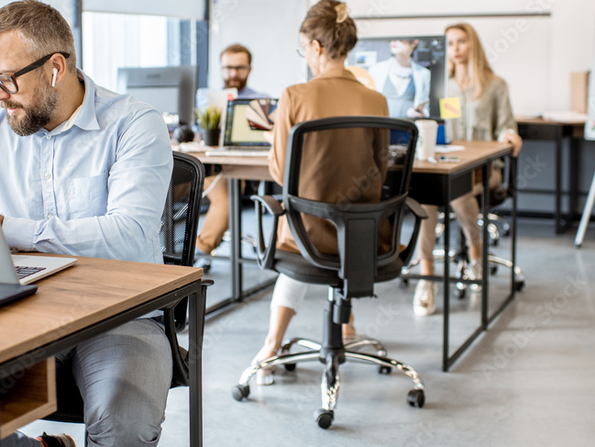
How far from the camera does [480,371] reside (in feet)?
9.90

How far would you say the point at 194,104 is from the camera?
4.68m

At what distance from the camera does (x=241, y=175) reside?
137 inches

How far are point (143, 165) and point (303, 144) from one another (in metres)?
0.75

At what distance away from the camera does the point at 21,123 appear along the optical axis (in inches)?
68.4

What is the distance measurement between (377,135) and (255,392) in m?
1.02

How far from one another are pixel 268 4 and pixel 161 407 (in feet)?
16.8

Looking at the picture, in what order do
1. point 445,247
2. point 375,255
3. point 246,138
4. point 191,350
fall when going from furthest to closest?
point 246,138 > point 445,247 > point 375,255 > point 191,350

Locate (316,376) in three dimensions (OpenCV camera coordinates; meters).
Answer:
(0.07, 0.56, 2.95)

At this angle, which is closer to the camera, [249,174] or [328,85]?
[328,85]

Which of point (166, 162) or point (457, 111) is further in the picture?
point (457, 111)

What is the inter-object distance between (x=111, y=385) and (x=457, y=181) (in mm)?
1887

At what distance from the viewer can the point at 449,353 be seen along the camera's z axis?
126 inches

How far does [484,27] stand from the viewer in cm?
630

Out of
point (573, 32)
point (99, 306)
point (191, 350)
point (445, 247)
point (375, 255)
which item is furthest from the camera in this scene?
point (573, 32)

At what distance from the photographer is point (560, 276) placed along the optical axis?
451 cm

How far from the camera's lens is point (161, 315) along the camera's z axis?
1.71 m

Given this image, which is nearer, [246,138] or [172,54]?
[246,138]

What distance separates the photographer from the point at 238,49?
15.5 feet

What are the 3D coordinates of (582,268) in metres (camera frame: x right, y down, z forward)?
(1.66, 0.26, 4.72)

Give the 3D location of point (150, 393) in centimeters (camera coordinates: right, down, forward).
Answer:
(-28, 32, 151)

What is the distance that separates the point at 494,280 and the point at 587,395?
168 cm

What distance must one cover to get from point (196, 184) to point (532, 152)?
4.96 meters
